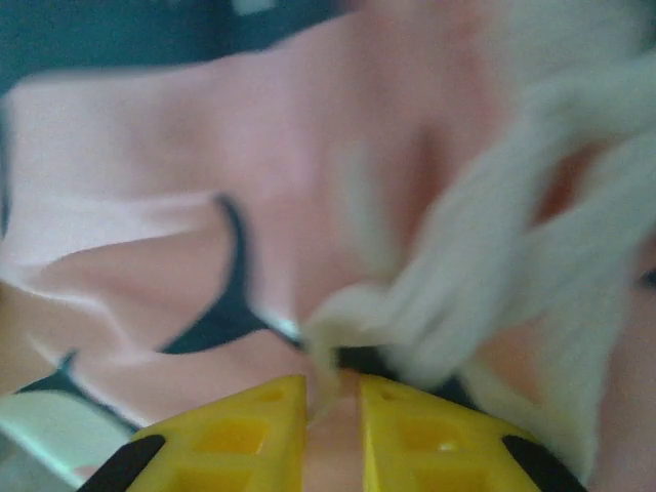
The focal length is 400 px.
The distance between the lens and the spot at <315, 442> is 98 millimetres.
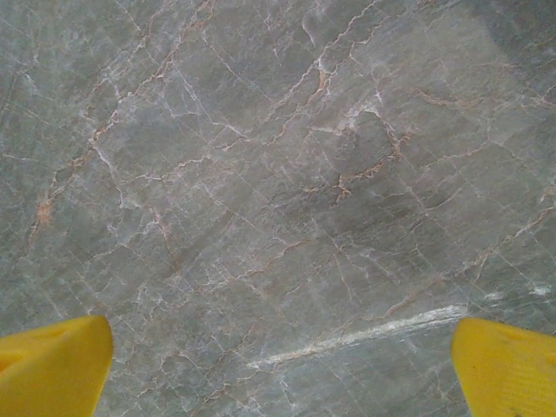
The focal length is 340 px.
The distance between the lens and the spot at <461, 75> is 149 millimetres.
